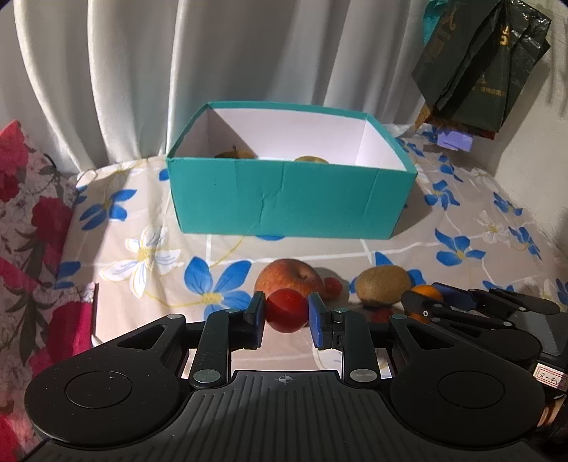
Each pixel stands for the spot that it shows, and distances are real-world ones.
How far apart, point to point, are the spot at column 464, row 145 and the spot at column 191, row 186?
I get 55.2 centimetres.
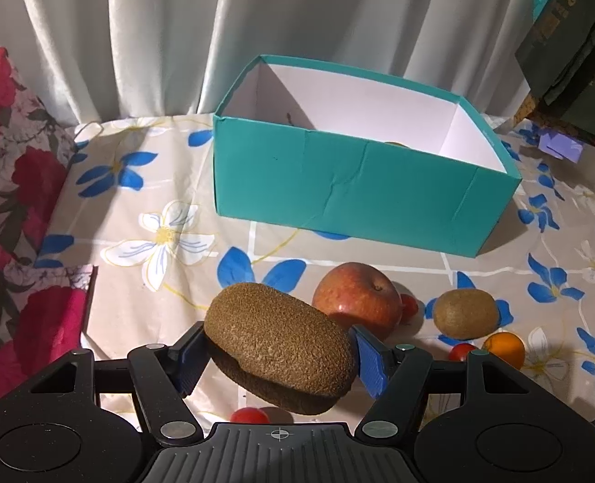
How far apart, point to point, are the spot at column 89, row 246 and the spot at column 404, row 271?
I get 30.5 centimetres.
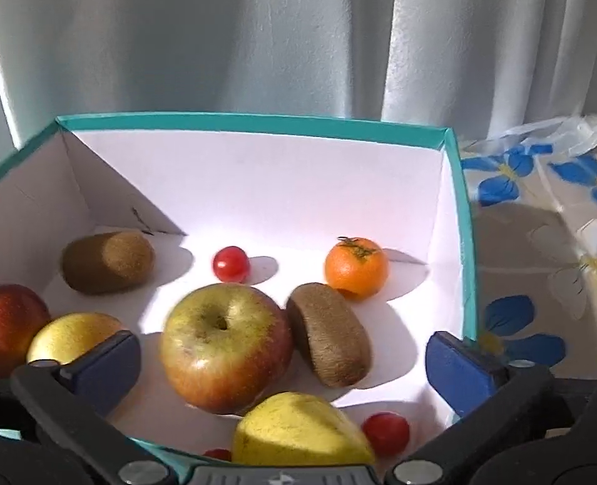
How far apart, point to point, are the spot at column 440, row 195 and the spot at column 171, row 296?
I get 19.3 centimetres.
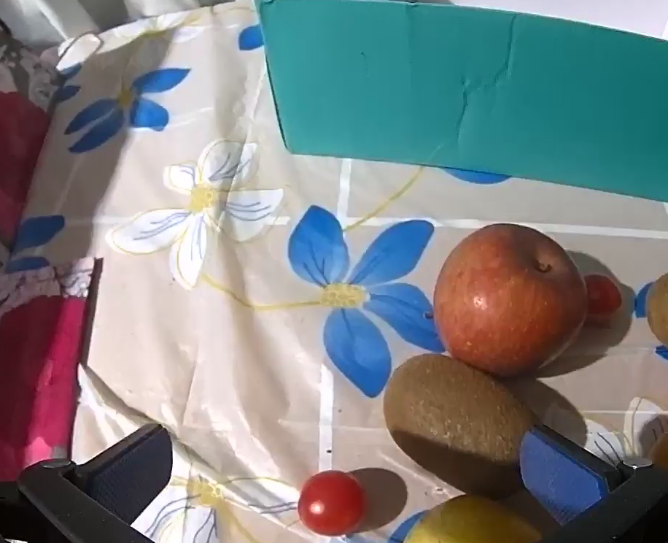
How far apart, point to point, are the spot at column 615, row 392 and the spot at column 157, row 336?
I get 22.8 centimetres.
